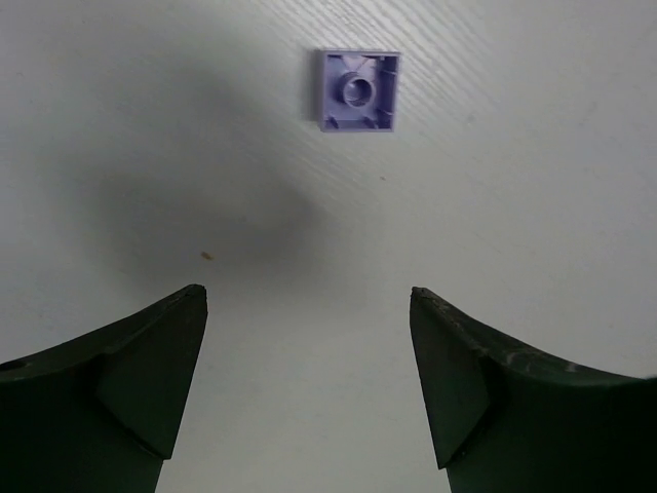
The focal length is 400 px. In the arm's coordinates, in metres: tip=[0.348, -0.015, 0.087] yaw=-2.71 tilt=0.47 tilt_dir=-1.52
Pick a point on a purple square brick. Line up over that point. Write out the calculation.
Purple square brick: at (359, 79)
Spot straight below the gripper: (286, 223)
Offset right in the image ≈ 0.029 m
Offset up in the image ≈ 0.071 m
Image right, in the arm's axes = (cos(yaw), sin(yaw)) = (cos(-2.71), sin(-2.71)) = (-0.908, -0.418)
Image up, in the arm's axes = (-sin(yaw), cos(yaw)) = (0.418, -0.908)
Move = offset right × image right + offset up × image up = 0.029 × (-0.908, -0.418) + 0.071 × (0.418, -0.908) = (0.003, -0.077) m
New position = tip + move = (0.348, -0.015) + (0.003, -0.077) = (0.351, -0.092) m
Length of the move = √(0.003² + (-0.077)²) = 0.077 m
Already lined up (within 0.02 m)? 0.077 ≥ 0.02, so no
